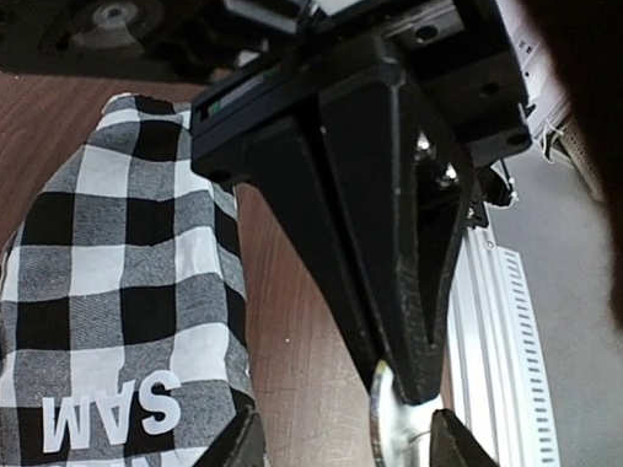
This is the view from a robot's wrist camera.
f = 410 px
### Sweeping the gripper from the image's right edge toward its left edge, which object does it meet first, the brooch at pixel (391,447) or the slotted metal rail at pixel (516,337)?
the slotted metal rail

### From the camera's view, which side of the gripper is the slotted metal rail at pixel (516,337) not on, right or left?
left

